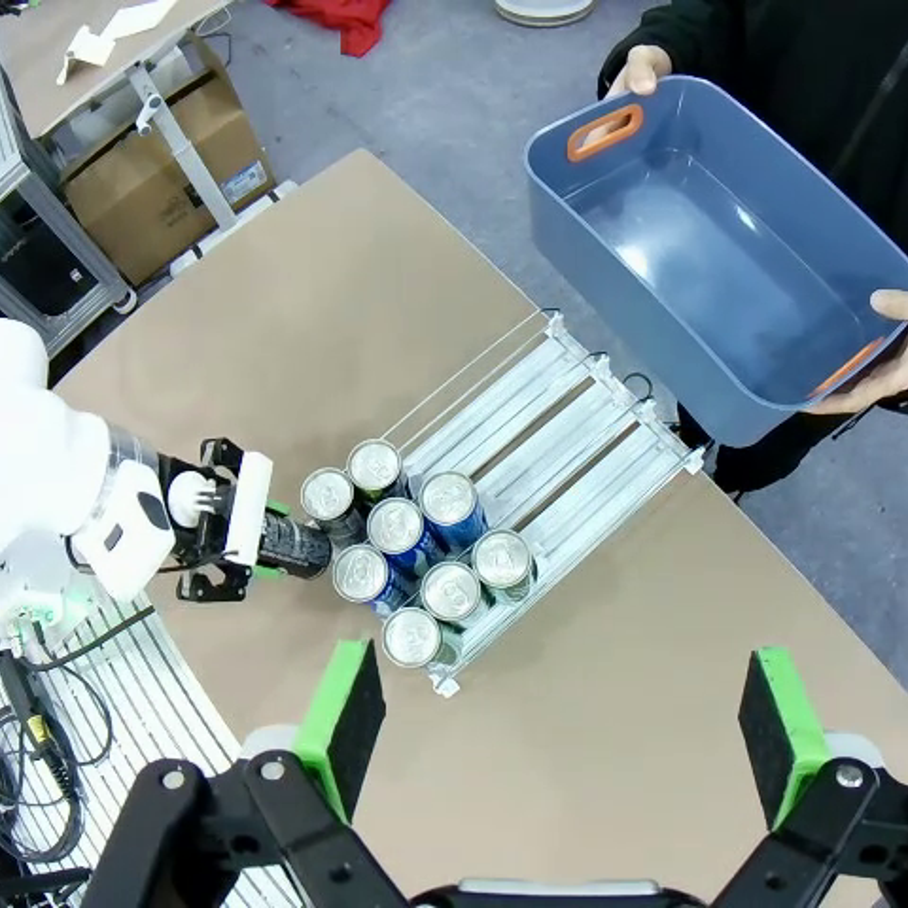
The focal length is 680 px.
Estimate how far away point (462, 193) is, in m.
1.949
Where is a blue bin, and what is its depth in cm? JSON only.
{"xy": [717, 254], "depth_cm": 55.3}
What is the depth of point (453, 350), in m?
0.805
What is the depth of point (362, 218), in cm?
87.2
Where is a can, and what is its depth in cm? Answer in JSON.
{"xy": [449, 500], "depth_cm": 60.3}
